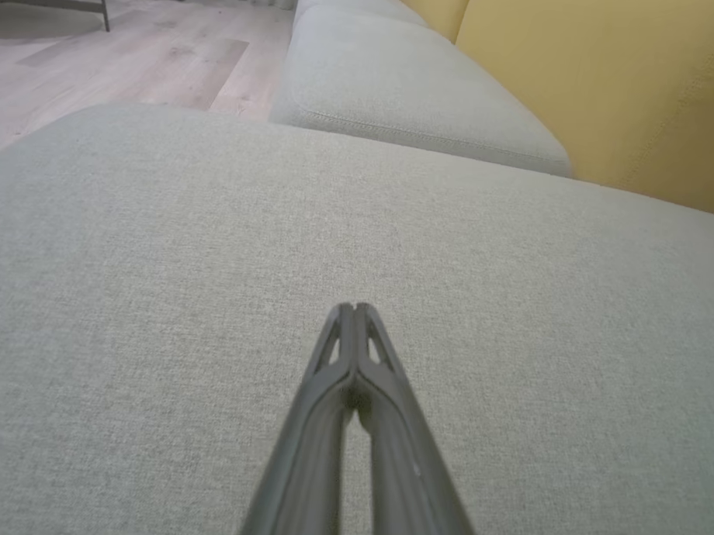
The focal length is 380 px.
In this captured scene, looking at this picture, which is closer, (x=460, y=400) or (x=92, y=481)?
(x=92, y=481)

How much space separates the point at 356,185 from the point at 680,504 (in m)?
0.31

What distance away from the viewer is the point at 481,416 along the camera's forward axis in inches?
8.09

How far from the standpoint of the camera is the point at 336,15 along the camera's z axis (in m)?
1.17

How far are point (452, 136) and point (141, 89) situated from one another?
123.7cm

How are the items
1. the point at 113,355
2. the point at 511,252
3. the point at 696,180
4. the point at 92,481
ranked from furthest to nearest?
the point at 696,180, the point at 511,252, the point at 113,355, the point at 92,481

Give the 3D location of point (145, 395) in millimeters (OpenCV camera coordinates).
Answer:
(-102, 62, 178)

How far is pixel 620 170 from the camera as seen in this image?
0.68 m

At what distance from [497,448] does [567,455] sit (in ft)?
0.14

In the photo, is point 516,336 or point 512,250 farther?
point 512,250

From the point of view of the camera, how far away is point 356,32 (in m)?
1.01

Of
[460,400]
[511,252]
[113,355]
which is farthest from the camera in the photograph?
[511,252]

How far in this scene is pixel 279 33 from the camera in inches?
96.09

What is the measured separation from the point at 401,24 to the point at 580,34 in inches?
26.63

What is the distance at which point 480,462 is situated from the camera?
189 mm

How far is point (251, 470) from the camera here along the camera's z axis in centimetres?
16.6

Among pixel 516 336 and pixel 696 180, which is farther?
pixel 696 180

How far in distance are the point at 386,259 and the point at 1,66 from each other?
175.9cm

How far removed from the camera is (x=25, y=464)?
149mm

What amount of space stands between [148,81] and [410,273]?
1588mm

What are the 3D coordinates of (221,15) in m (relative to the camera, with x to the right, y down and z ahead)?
(-0.891, -1.660, 2.499)

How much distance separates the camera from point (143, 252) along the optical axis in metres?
0.24

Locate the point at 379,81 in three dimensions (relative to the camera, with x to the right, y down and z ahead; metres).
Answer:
(0.041, -0.340, 0.700)
